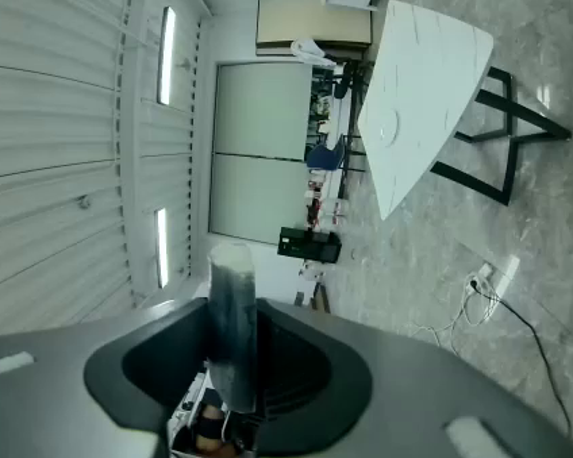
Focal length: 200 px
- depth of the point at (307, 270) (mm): 4204
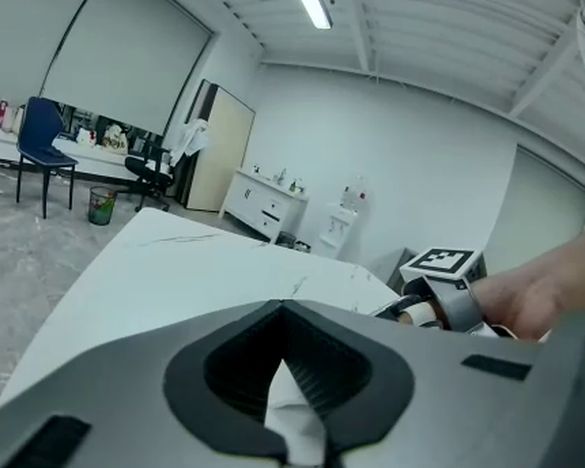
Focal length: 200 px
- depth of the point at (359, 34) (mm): 1635
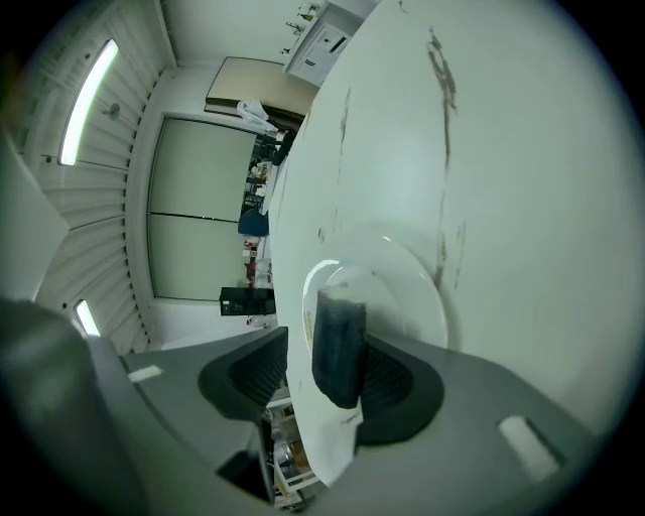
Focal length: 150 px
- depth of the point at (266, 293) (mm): 3101
